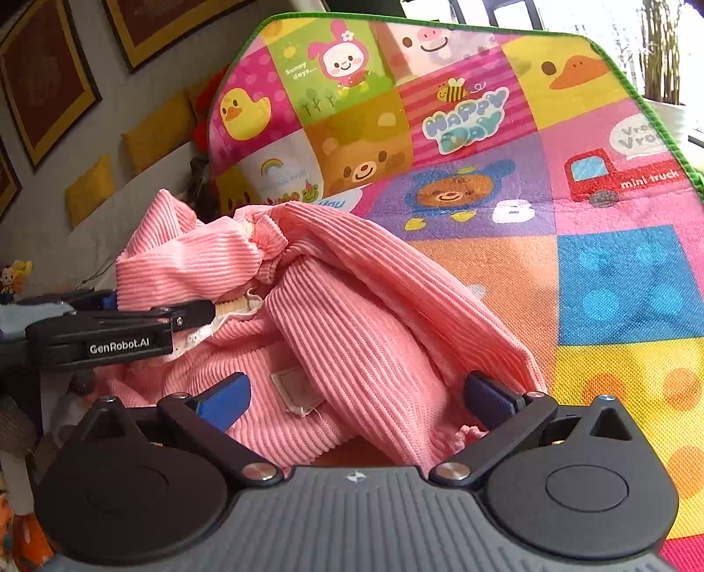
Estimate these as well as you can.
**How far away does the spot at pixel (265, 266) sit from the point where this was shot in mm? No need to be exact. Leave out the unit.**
246

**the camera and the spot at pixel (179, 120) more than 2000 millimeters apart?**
No

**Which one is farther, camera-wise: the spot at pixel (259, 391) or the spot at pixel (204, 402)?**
spot at pixel (259, 391)

